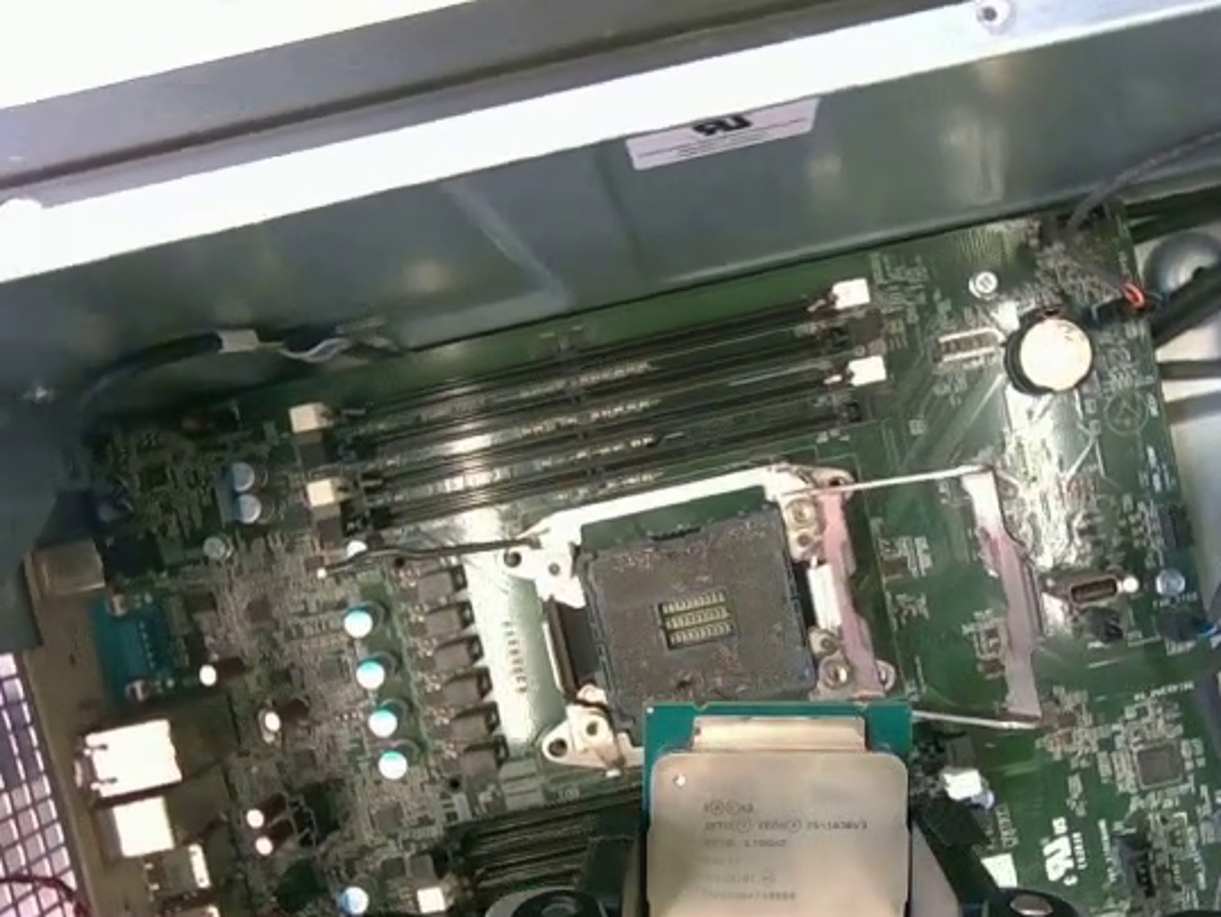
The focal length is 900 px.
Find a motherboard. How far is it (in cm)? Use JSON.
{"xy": [411, 584], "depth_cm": 25.7}
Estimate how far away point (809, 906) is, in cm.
14.9
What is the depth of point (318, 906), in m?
0.261
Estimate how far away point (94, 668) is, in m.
0.243
